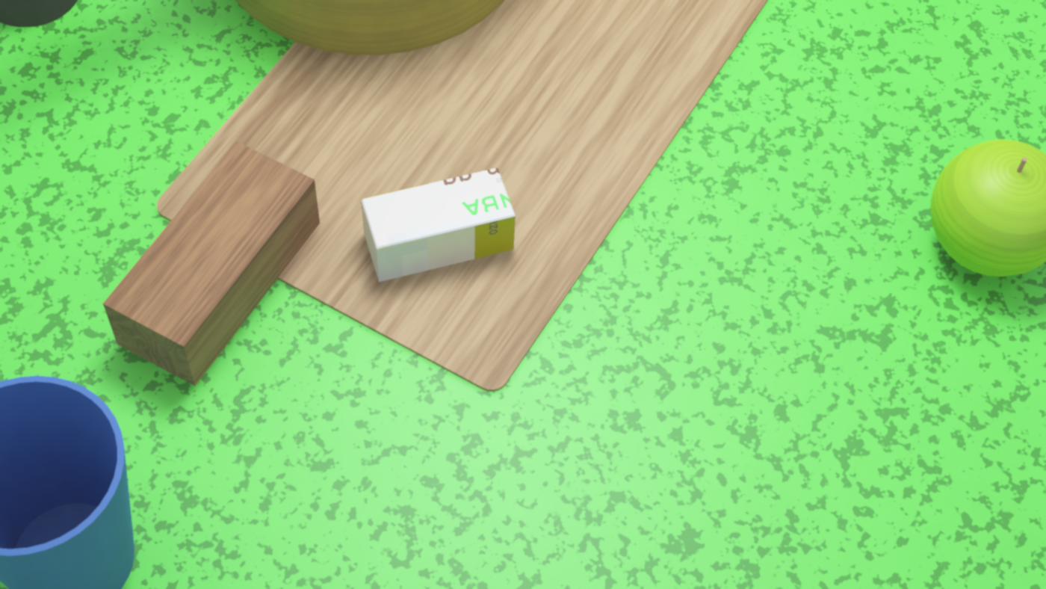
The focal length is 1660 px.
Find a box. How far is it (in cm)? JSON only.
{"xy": [438, 224], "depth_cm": 86.8}
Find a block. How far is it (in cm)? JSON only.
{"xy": [214, 263], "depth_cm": 84.2}
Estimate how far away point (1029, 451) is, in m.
0.850
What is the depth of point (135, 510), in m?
0.817
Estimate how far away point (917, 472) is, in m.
0.841
